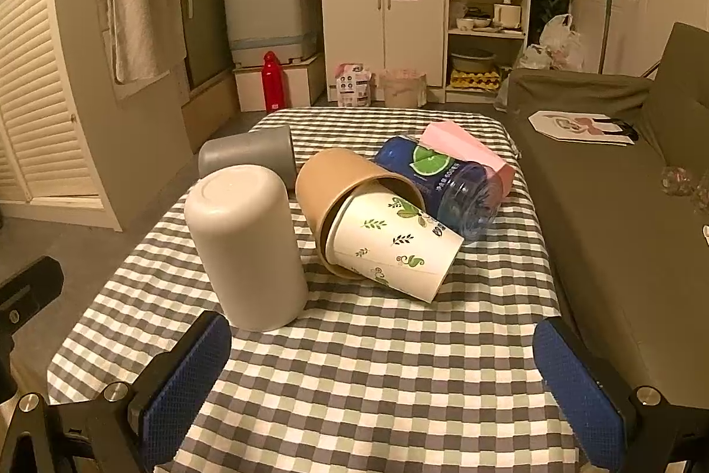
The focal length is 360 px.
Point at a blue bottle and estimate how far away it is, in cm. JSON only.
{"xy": [460, 190], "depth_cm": 28.1}
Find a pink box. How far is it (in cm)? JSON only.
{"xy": [444, 137], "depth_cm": 36.5}
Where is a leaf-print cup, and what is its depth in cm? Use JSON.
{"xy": [378, 236], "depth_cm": 23.8}
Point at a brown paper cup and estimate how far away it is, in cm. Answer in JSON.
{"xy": [329, 174], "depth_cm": 27.1}
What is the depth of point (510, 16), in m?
1.89
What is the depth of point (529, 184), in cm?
92.3
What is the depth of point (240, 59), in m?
1.93
